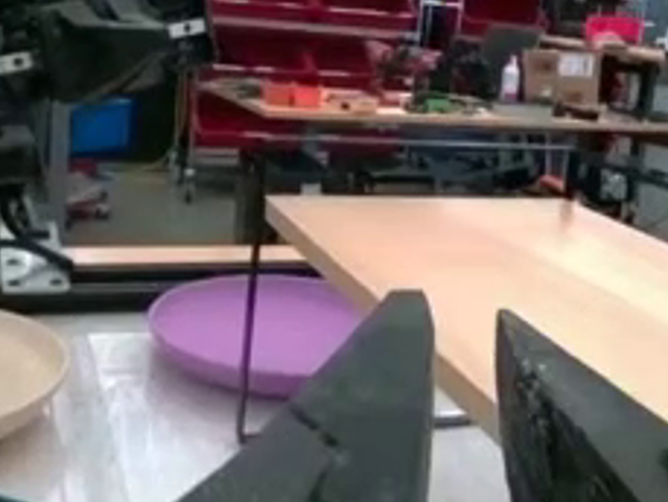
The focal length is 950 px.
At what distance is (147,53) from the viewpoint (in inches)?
21.62

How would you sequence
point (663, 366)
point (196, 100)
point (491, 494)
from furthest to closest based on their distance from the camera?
point (196, 100) → point (491, 494) → point (663, 366)

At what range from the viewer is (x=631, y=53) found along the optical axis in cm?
369.8

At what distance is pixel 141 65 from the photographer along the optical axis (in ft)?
1.813

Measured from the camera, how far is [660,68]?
3593mm

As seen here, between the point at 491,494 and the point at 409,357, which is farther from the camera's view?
the point at 491,494

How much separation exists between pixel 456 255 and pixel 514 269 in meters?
0.030

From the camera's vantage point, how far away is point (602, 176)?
4229 mm

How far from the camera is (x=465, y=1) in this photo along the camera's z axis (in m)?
4.654

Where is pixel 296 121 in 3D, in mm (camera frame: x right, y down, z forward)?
(-126, -434, 3111)

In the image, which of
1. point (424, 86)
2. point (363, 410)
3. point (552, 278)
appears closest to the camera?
point (363, 410)

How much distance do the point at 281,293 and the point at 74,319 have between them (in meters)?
0.166

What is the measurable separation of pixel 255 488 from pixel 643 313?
0.326m

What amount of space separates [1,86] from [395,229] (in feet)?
0.977

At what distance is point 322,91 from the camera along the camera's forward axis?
339.9 centimetres

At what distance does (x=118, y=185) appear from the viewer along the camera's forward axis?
4.387m

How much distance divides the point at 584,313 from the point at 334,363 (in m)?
0.289

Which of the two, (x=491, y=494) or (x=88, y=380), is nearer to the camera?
(x=491, y=494)

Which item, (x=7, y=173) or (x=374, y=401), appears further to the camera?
(x=7, y=173)

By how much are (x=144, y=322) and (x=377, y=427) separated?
25.99 inches

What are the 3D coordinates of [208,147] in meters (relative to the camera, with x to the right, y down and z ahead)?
(-0.591, -0.493, 4.430)

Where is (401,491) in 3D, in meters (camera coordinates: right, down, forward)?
(0.005, 0.016, 0.065)

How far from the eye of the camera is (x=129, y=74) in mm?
557
